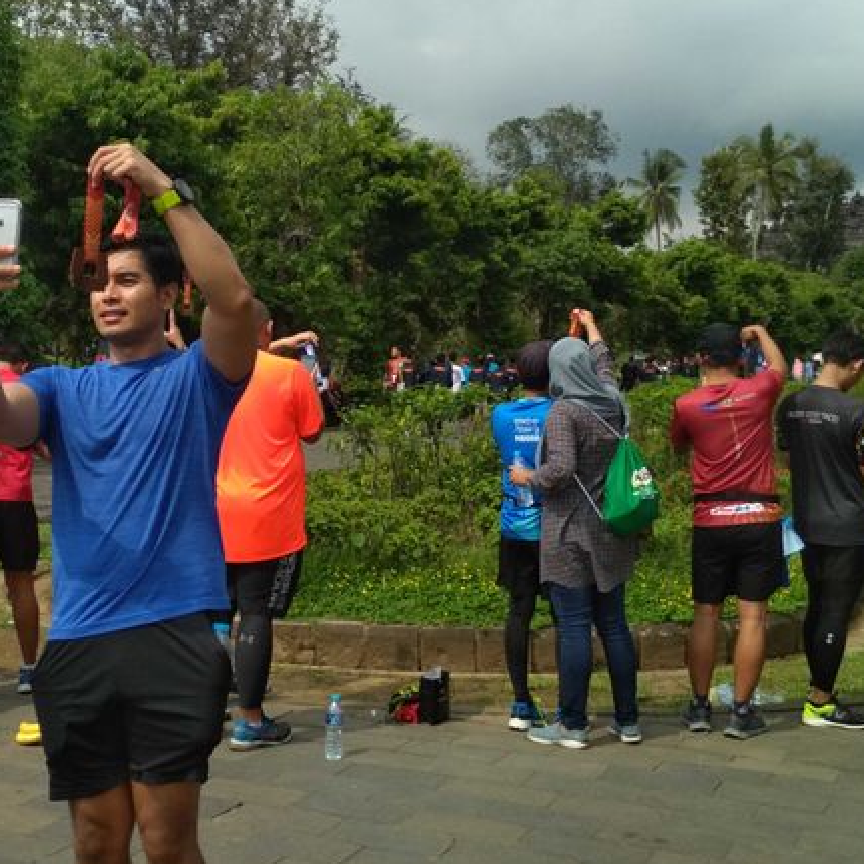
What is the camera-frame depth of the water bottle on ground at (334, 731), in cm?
497.7
